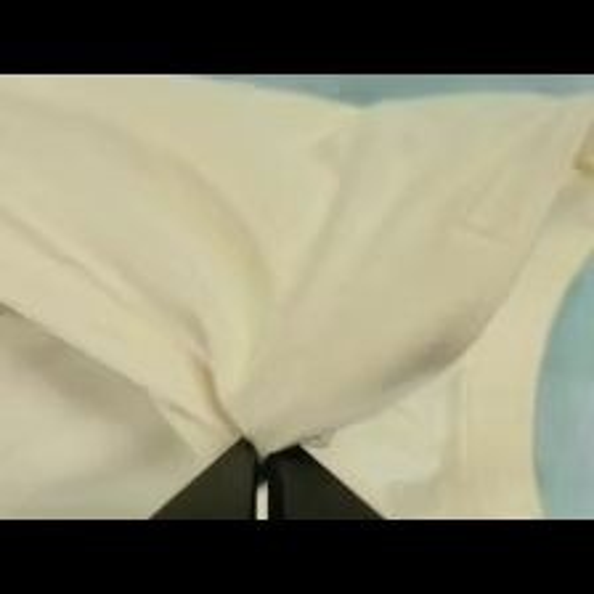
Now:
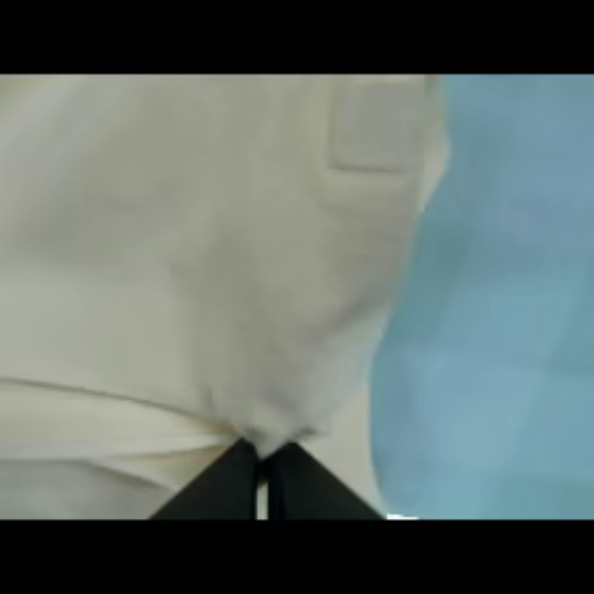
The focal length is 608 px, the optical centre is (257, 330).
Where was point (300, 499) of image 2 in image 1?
on the gripper
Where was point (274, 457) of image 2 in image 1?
on the gripper
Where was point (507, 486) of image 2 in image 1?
out of view
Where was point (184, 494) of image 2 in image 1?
on the gripper
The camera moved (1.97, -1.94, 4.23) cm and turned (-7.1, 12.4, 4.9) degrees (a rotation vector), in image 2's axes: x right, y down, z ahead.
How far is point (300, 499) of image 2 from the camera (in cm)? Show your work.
In image 1: it moves with the camera, so can't triangulate
Depth ≈ 14.2 cm
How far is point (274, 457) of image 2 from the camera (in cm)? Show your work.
In image 1: it moves with the camera, so can't triangulate
Depth ≈ 17.3 cm
